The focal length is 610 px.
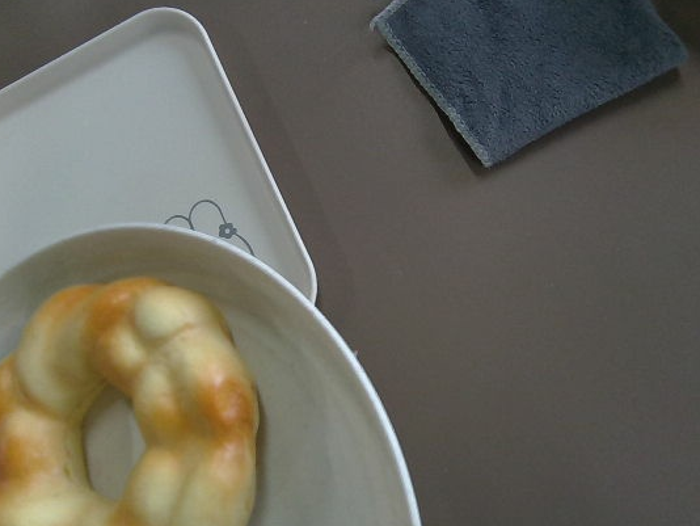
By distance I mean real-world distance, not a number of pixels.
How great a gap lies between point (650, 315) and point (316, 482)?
0.690 ft

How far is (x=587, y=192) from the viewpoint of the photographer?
1.064ft

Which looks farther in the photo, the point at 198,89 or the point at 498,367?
the point at 198,89

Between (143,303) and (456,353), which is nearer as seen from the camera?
(143,303)

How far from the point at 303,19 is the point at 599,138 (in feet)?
0.614

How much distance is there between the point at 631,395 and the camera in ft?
1.020

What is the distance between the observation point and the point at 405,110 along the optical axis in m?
0.347

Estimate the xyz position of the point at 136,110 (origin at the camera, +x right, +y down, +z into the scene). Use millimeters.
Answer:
(-132, -95, 377)

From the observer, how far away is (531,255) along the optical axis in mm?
327

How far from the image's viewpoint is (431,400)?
0.329 m

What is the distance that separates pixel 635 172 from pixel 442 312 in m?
0.128

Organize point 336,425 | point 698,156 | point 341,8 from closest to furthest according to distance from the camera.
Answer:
point 336,425, point 698,156, point 341,8

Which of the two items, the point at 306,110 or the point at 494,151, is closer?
the point at 494,151

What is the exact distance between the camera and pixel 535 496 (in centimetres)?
31.5

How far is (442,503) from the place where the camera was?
0.323 meters

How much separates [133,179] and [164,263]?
18.8 centimetres

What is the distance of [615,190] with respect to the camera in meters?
0.322

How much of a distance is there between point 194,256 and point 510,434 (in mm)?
203

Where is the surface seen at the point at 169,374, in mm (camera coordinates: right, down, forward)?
(-56, 34, 190)

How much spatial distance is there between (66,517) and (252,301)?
0.287 ft

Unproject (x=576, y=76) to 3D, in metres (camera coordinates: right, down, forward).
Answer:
(0.123, -0.101, 0.322)

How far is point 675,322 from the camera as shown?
0.310m

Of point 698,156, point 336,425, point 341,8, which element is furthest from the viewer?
point 341,8
